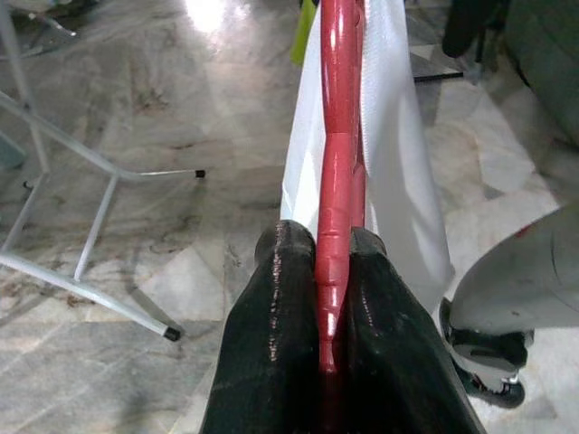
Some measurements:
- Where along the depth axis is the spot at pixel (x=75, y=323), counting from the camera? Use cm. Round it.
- Roughly 89 cm from the viewpoint.
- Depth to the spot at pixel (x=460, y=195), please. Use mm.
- I'd say 1004 mm.
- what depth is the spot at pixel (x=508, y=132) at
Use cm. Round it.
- I'd say 113 cm.
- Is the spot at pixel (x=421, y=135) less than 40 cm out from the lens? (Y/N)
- Y
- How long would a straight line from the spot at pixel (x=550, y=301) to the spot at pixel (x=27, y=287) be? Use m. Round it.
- Around 1.13 m.
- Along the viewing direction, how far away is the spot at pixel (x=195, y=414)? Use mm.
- Maybe 750 mm.
